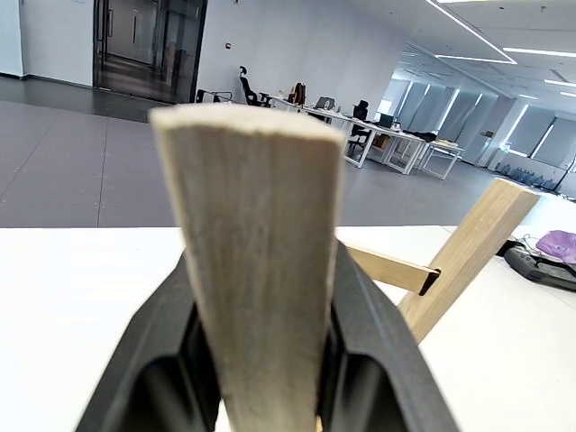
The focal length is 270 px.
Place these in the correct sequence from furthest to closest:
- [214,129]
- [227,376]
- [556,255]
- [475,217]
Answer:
[556,255] > [475,217] > [227,376] > [214,129]

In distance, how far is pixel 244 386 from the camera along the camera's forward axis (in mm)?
65

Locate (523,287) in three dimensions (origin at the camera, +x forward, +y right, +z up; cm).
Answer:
(63.5, 54.8, -16.6)

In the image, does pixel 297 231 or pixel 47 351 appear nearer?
pixel 297 231

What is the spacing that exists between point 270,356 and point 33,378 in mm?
268

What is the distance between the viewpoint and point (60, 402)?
19.9 centimetres

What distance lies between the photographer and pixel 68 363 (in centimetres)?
22.7

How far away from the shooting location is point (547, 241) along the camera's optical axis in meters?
0.824

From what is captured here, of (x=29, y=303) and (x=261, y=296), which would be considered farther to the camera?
(x=29, y=303)

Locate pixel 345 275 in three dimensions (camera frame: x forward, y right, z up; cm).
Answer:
(6.5, 1.4, -1.4)

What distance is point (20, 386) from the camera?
200 mm

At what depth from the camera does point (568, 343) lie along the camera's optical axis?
46.9 cm

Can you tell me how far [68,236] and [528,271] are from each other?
0.946 meters

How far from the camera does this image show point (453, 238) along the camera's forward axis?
0.221 metres

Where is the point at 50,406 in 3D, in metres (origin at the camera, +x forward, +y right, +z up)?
(0.195, -0.179, -0.144)

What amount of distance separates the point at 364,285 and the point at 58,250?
41.5 centimetres

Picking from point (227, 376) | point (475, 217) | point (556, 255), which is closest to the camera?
point (227, 376)

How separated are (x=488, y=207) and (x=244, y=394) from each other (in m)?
0.209

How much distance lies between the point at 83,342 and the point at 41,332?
0.038 metres

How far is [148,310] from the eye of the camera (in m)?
0.059

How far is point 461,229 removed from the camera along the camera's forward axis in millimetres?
217

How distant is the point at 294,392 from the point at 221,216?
0.049 meters
